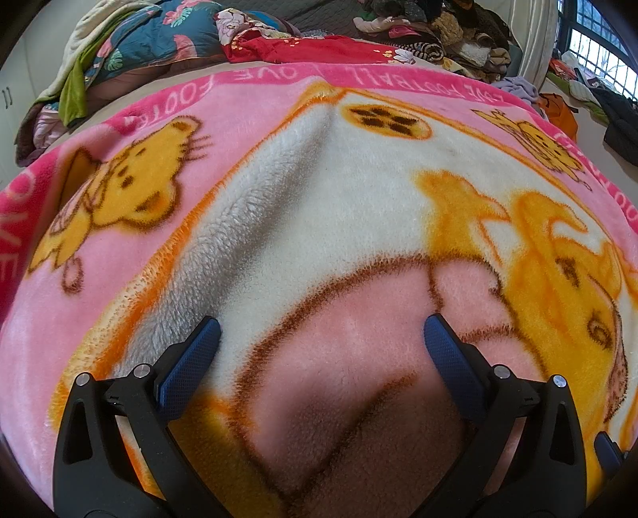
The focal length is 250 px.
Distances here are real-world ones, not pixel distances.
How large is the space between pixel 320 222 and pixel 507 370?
11.4 cm

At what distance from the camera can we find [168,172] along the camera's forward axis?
0.535ft

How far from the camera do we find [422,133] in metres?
0.207

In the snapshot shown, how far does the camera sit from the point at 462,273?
0.378 feet

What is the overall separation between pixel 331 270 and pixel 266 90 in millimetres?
266

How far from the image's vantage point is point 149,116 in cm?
24.2

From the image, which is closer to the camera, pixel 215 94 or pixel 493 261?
pixel 493 261

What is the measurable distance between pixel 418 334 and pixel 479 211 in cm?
10.6

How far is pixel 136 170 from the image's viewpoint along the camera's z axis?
172mm

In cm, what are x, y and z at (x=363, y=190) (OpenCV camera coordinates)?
(2.8, -4.0, 15.0)

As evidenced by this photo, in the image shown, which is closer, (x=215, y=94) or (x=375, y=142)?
(x=375, y=142)

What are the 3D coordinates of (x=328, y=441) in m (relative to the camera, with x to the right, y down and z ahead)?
(0.004, 0.071, 0.073)

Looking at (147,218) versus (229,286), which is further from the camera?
(147,218)

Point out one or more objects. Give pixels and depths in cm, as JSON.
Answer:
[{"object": "red cloth", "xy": [302, 44], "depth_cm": 52.9}]

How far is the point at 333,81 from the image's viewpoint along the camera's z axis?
30.8 cm

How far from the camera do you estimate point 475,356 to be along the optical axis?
0.071 metres

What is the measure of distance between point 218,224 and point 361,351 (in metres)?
0.088

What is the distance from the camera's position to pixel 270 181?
134mm
